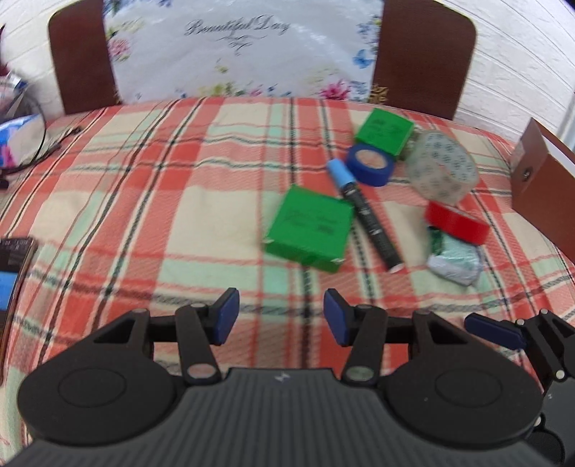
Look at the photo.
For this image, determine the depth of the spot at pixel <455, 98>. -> 40.8 cm
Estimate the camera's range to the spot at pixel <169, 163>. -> 27.7 cm
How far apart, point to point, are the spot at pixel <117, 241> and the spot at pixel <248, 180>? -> 13.9 cm
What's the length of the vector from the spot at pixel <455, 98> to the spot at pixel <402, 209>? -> 37.0 cm
